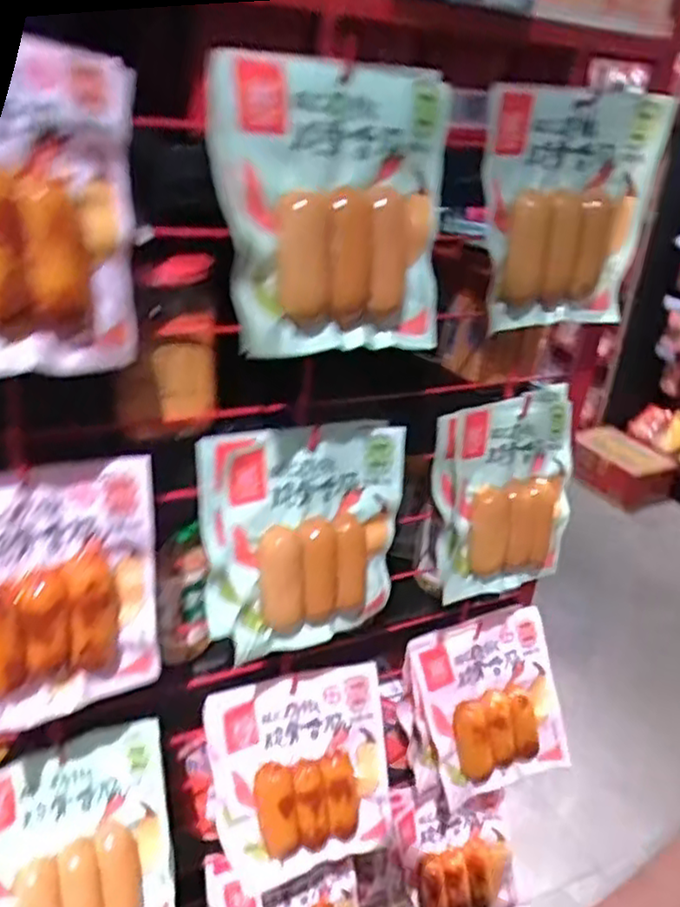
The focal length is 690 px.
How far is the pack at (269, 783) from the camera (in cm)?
53.1
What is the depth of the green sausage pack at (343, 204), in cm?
35.8
